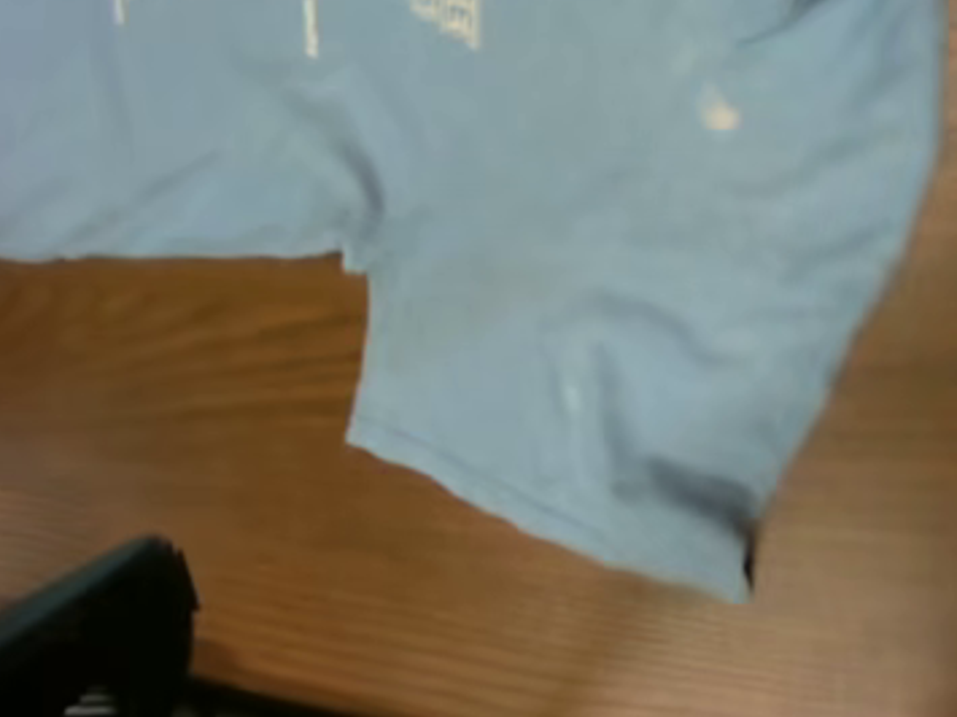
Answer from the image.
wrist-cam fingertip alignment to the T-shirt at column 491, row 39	left by 0.049 metres, up by 0.001 metres
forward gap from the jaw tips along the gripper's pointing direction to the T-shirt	0.325 metres
